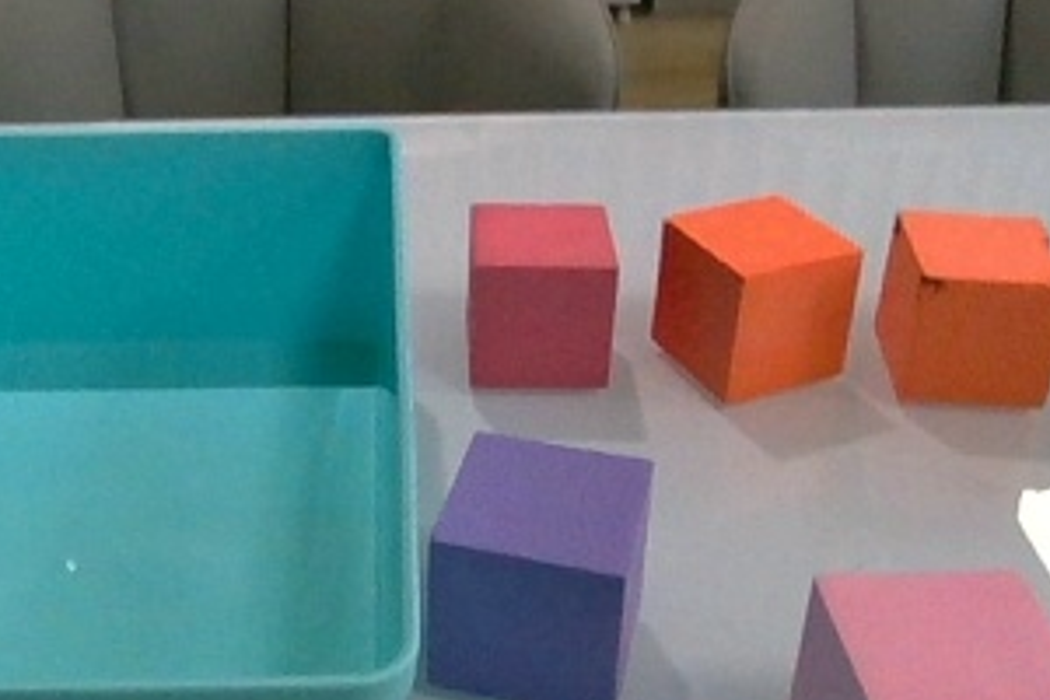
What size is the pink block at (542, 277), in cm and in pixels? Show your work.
True size: about 7.7 cm
Endpoints: (542, 204), (542, 386)
Apparent size = 386 - 204 = 182 px
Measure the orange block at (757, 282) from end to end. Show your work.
True size: about 8.5 cm
Endpoints: (745, 395), (767, 197)
Apparent size = sqrt((767 - 745)^2 + (395 - 197)^2) = 199 px
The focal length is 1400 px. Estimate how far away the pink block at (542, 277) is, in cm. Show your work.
Distance from the camera = focal length * true size / apparent size = 1400 * 7.7 / 182 = 59.2 cm
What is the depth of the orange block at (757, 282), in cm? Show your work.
Distance from the camera = focal length * true size / apparent size = 1400 * 8.5 / 199 = 59.8 cm
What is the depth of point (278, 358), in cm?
60.6
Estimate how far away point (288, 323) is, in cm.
60.8
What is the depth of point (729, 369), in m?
0.57
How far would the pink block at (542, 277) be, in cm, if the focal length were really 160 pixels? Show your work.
Distance from the camera = focal length * true size / apparent size = 160 * 7.7 / 182 = 6.8 cm
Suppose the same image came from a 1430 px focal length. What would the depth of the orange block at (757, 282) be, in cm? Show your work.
Distance from the camera = focal length * true size / apparent size = 1430 * 8.5 / 199 = 61.1 cm
